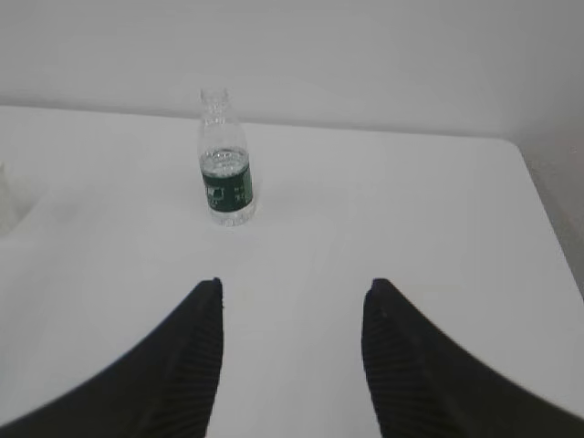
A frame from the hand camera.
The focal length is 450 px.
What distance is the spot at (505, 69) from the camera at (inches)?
26.6
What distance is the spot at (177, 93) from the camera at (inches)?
30.0
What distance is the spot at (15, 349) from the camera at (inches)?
17.3
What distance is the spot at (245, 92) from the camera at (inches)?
29.5
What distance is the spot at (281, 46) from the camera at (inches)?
27.1
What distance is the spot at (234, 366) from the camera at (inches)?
16.7
